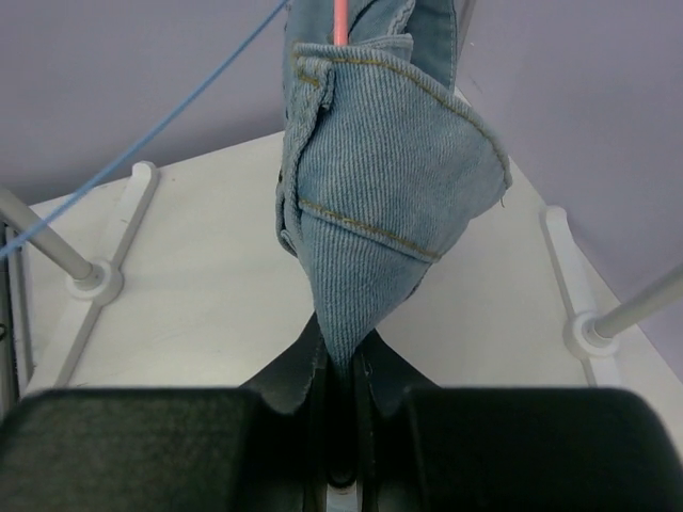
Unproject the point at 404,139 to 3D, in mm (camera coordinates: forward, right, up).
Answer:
(105, 15, 31)

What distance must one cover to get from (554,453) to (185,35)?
1.947 ft

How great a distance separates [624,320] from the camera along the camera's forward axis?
451 millimetres

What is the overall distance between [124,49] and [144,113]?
0.10 metres

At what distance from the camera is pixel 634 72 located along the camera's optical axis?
430 mm

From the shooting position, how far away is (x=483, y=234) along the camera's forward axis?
23.36 inches

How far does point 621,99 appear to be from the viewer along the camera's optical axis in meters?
0.45

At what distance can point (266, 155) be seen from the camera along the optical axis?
0.64 metres

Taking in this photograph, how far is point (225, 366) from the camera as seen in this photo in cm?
49.8

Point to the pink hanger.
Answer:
[338,19]

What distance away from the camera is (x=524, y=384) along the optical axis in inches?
19.70

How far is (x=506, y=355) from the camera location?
516 mm

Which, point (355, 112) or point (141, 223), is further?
point (141, 223)

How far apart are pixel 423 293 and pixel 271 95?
0.38 m

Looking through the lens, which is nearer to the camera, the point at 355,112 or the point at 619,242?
the point at 355,112

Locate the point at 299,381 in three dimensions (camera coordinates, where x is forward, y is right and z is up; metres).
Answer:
(0.083, -0.009, -0.024)

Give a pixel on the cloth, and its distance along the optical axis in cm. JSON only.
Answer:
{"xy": [374, 203], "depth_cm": 10.4}

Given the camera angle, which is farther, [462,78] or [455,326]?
[462,78]

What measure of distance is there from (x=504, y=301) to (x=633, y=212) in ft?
0.60
